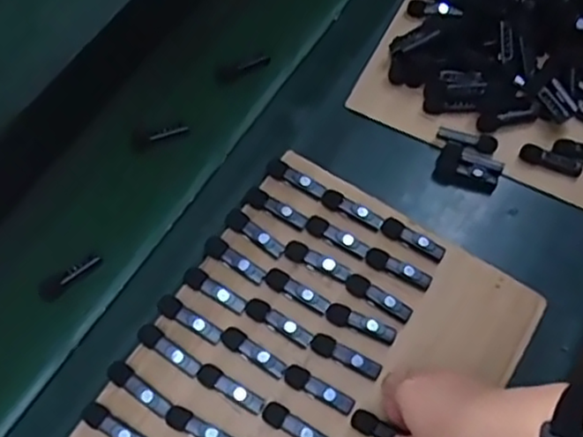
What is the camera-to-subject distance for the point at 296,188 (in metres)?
0.673

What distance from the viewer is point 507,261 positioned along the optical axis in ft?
2.251

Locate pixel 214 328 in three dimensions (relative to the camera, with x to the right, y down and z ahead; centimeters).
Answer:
(-7.0, 10.0, 60.8)

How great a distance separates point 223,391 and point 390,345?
156mm

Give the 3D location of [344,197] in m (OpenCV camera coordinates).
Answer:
(0.052, -0.020, 0.662)

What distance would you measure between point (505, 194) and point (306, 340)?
27.3cm

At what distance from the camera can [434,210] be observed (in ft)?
2.303

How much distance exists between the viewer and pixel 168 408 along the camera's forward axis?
1.894 ft

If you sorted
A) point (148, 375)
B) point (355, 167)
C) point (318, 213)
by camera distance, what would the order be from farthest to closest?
1. point (355, 167)
2. point (318, 213)
3. point (148, 375)

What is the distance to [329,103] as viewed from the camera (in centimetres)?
75.2

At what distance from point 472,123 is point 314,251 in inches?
9.56

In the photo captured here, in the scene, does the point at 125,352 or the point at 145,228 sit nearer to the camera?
the point at 125,352

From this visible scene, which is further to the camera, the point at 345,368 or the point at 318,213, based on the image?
the point at 318,213

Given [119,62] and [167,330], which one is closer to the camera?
[167,330]

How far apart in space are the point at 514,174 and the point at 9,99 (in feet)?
1.932

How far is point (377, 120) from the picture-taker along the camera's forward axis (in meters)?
0.755

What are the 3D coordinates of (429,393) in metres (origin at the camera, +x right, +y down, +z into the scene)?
(0.104, 0.133, 0.508)

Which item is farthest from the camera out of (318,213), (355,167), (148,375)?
(355,167)

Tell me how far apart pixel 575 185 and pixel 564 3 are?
0.220 m

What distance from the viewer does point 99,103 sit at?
30.89 inches

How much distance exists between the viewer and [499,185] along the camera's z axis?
0.710 meters

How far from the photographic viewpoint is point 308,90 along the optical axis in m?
0.752

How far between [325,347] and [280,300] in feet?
0.196
